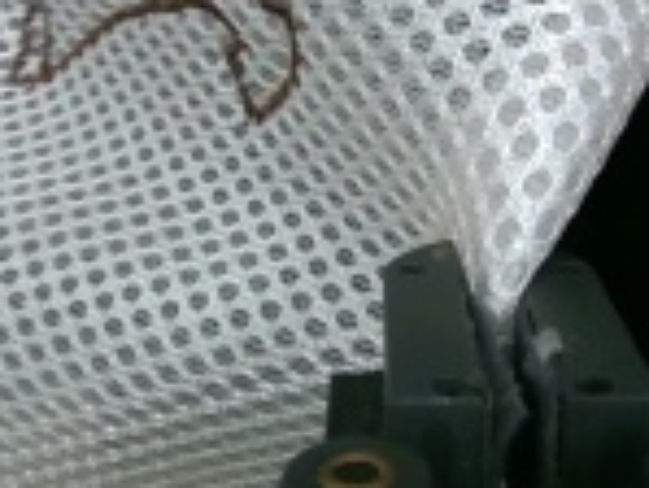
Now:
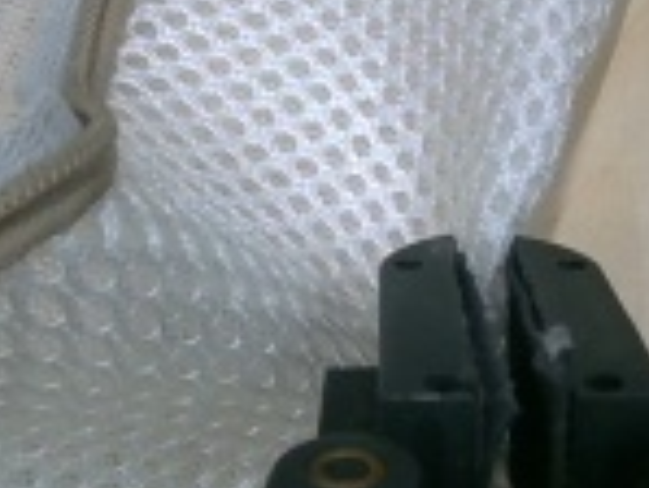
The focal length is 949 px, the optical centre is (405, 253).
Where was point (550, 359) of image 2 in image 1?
on the gripper
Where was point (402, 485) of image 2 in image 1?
on the gripper
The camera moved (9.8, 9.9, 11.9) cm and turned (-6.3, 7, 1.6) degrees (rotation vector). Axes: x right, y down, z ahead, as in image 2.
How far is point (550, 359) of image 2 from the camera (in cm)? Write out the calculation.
Match in image 1: it moves with the camera, so can't triangulate
Depth by eye: about 8.0 cm
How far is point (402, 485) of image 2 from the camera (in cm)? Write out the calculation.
Match in image 1: it moves with the camera, so can't triangulate
Depth by eye: about 6.8 cm
